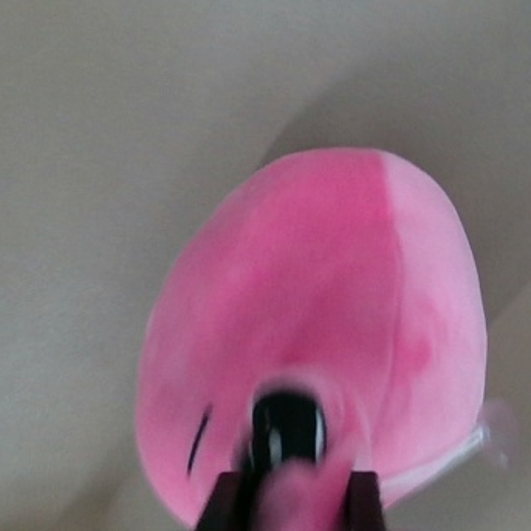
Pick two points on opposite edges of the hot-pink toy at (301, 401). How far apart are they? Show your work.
Physical span: about 14.6 cm
Edges: (138, 401), (480, 401)
Apparent span = 480 - 138 = 342 px
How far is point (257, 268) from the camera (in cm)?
21.8
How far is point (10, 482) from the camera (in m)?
0.380
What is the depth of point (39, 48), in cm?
27.9
